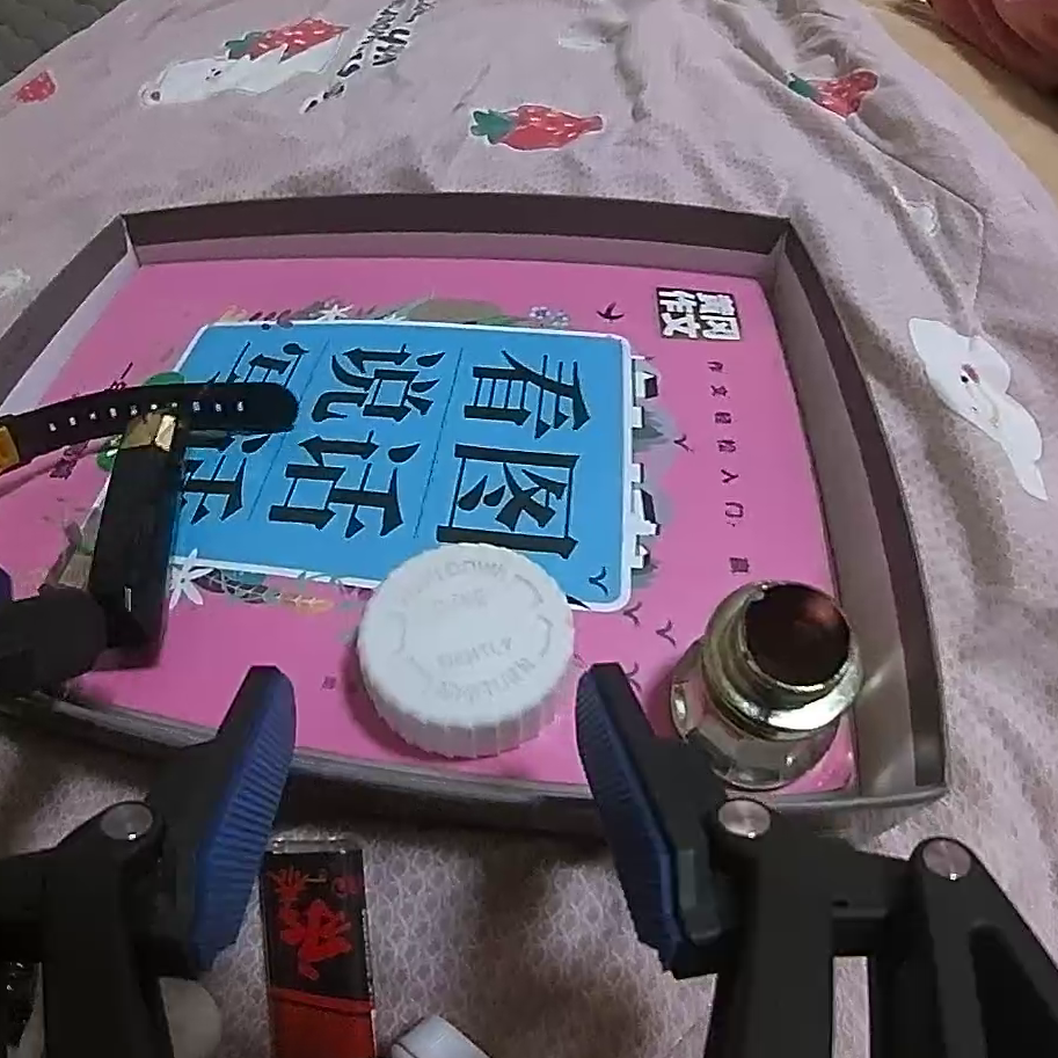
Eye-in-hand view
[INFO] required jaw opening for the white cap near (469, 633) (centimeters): 4.7
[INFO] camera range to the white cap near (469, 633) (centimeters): 15.6
